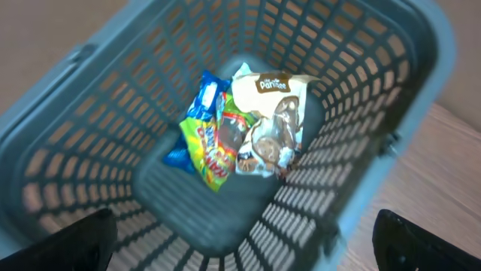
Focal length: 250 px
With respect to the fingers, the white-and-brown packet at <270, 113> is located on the right.
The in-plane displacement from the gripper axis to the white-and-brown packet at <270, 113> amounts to 1.9 in right and 2.9 in down.
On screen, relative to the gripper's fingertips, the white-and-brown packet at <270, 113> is higher.
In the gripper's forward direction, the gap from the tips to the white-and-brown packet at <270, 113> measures 12.5 in.
